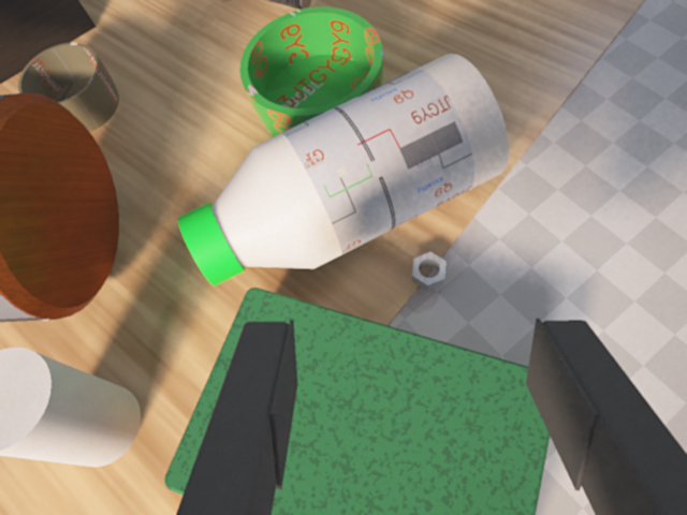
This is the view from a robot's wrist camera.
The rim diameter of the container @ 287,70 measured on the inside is 58 mm.
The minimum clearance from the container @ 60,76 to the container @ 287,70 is 76 mm.
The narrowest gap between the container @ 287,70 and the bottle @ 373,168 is 5 mm.
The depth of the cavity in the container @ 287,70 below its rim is 24 mm.
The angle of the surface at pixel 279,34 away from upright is 2 degrees.
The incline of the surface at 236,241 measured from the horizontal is 52 degrees.
